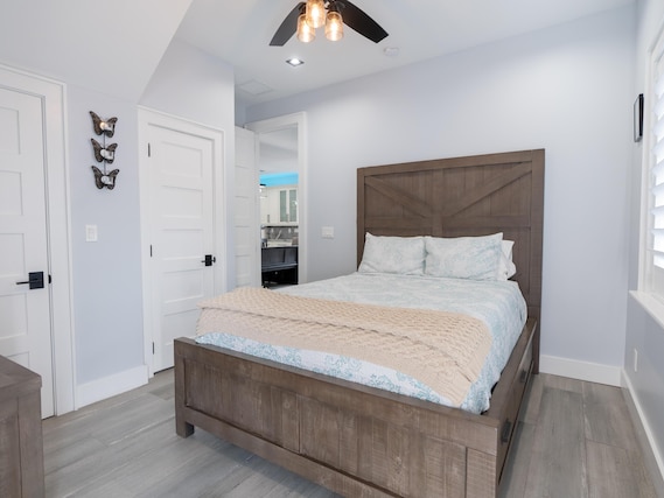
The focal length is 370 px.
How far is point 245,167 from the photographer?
4.48 metres

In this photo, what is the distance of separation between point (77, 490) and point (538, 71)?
13.2 feet

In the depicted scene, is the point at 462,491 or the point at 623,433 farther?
the point at 623,433

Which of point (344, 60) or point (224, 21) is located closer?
point (224, 21)

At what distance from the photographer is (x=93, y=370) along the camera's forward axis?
8.68 ft

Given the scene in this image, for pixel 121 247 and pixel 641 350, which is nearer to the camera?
pixel 641 350

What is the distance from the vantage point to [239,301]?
2.00 m

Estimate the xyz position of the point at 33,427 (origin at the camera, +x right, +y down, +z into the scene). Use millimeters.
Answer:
(-1186, 710, 1513)

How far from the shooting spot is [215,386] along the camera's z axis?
1.94 meters

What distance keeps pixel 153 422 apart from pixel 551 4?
392cm

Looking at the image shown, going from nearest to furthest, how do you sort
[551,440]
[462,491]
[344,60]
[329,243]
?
[462,491] → [551,440] → [344,60] → [329,243]

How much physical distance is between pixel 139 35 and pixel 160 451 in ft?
8.32

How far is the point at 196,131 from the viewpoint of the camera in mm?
3297

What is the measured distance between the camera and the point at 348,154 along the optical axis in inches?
157

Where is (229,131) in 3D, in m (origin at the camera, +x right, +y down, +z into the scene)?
(-0.98, -1.13, 3.58)

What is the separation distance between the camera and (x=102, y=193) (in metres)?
2.65

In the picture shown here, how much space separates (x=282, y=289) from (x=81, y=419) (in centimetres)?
151

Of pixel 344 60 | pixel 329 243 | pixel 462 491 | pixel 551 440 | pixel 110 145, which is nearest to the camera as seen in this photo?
pixel 462 491

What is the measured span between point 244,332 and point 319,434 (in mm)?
614

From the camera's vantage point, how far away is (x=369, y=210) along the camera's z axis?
3.78 metres

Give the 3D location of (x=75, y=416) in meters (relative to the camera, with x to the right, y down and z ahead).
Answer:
(-1.64, 1.08, 2.43)

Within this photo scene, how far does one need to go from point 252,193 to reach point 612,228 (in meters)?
3.61

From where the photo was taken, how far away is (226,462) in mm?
1901
